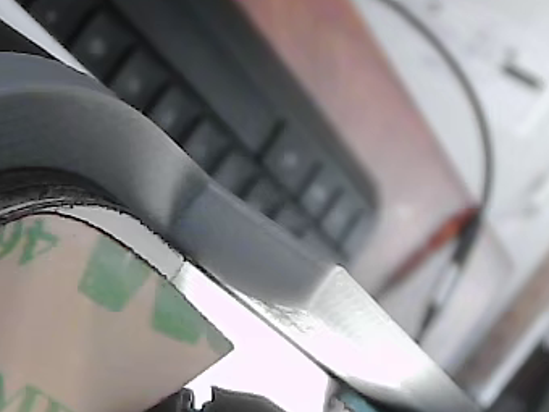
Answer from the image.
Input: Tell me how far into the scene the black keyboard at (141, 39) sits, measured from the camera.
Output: approx. 54.8 cm
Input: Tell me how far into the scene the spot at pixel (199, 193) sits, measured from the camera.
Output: approx. 13.1 cm
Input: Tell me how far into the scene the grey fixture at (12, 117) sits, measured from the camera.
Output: approx. 10.7 cm
